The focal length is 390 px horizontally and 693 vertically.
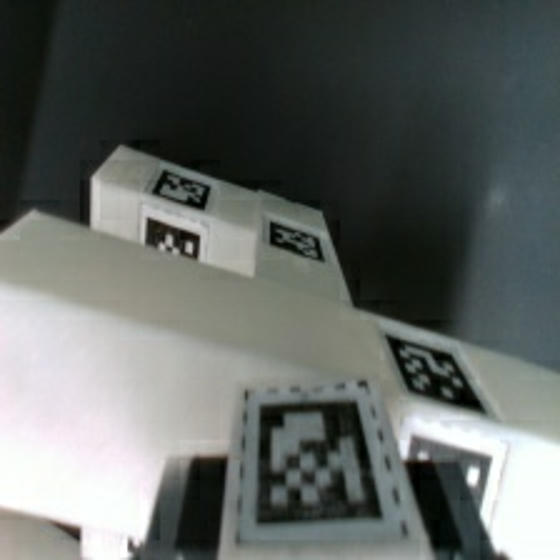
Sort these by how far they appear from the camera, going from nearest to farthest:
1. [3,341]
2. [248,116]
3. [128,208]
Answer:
[3,341], [128,208], [248,116]

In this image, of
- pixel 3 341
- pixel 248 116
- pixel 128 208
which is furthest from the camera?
pixel 248 116

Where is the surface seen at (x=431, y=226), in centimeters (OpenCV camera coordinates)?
(6.8, -1.3, 18.4)

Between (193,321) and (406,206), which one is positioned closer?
(193,321)

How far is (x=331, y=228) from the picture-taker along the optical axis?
18.2 cm

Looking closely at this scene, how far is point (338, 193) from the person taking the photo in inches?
7.06

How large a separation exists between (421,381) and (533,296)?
0.447ft

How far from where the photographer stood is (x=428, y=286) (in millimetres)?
189

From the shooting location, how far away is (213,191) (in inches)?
6.52

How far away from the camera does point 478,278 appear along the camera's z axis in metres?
0.189

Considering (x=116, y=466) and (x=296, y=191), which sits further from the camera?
(x=296, y=191)

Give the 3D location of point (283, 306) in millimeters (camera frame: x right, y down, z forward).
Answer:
(0, 4, 103)

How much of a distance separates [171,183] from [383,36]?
95mm

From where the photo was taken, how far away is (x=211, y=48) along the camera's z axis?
0.166m

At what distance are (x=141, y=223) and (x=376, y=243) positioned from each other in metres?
0.103

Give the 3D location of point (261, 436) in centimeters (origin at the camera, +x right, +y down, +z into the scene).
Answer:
(-0.4, 1.5, 6.8)

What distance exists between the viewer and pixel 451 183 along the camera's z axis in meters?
0.180

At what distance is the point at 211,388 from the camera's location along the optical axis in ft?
0.283

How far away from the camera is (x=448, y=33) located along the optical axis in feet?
0.554

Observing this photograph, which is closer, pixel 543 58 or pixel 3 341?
pixel 3 341

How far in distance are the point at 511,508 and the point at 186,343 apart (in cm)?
7.7

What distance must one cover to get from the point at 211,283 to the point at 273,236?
0.046 meters

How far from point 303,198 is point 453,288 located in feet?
0.252
